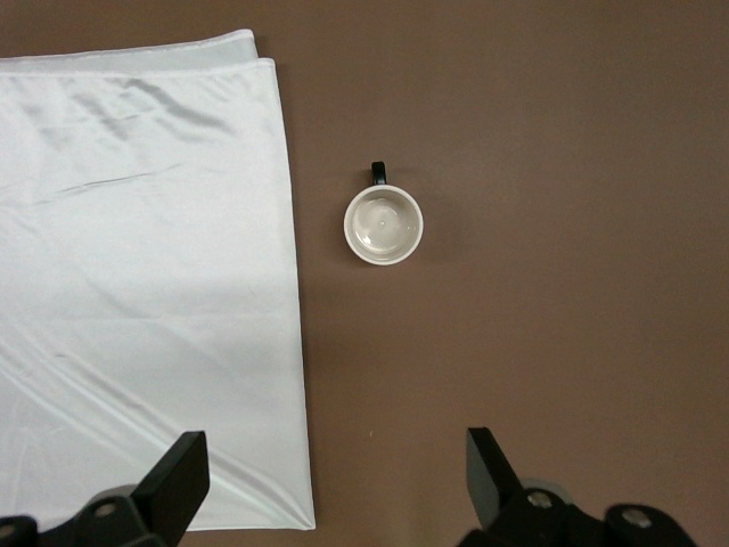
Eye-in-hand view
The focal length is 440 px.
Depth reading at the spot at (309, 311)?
Around 62.8 cm.
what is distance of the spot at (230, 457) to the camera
Roughly 65.5 cm.
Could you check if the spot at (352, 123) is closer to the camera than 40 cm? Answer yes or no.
No.
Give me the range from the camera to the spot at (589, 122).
58.8 cm or so.
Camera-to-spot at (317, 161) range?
Looks like 60.2 cm.
